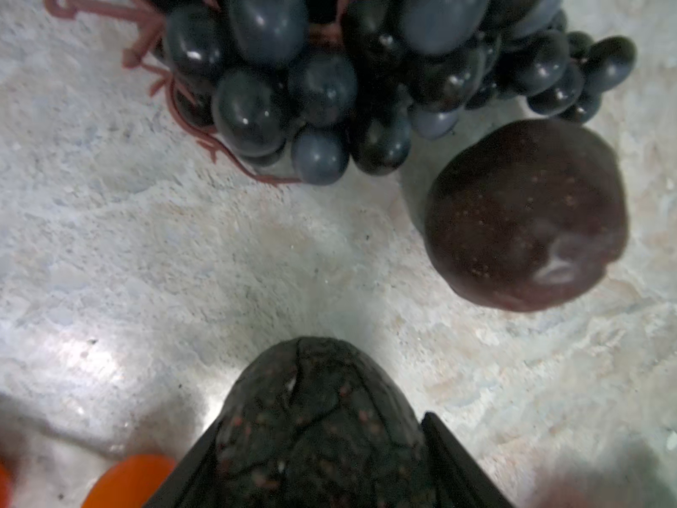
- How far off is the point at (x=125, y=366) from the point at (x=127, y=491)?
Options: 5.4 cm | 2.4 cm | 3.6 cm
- 3.6 cm
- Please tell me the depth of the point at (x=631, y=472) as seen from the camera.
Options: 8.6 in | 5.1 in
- 8.6 in
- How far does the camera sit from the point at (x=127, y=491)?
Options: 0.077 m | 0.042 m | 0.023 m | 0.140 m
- 0.077 m
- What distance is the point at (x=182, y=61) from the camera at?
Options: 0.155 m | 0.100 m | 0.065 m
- 0.065 m
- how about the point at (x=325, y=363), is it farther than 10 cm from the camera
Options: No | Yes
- No
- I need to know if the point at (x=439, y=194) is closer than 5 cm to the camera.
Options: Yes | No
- No
